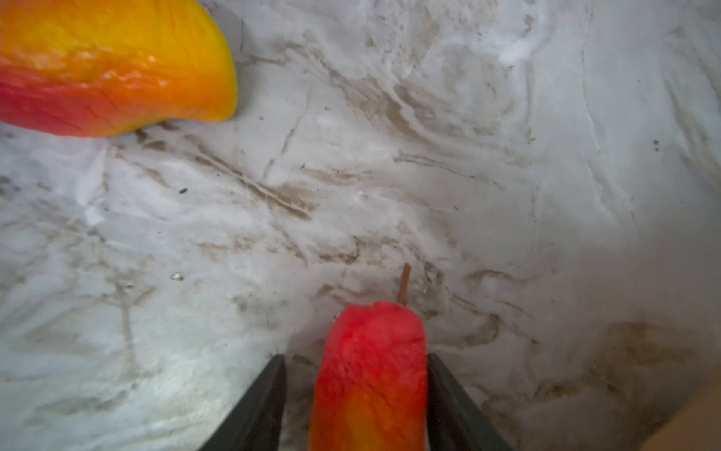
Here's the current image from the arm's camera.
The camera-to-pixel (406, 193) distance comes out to 0.117m.
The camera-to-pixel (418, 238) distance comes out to 0.115m.
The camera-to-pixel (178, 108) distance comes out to 0.085m.
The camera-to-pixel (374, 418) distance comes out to 0.073m.
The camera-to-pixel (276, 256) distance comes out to 0.104m.
